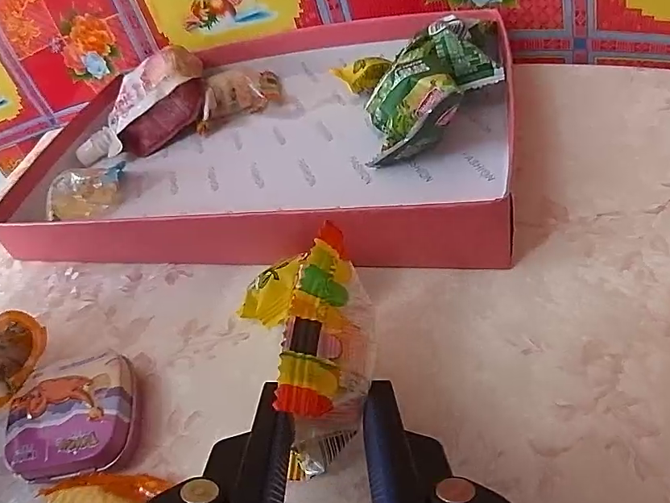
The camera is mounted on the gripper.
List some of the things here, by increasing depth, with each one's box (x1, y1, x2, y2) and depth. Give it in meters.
- green snack packet: [366, 60, 461, 166], 0.190 m
- green snack packet: [402, 15, 505, 92], 0.215 m
- red snack packet: [118, 79, 205, 157], 0.274 m

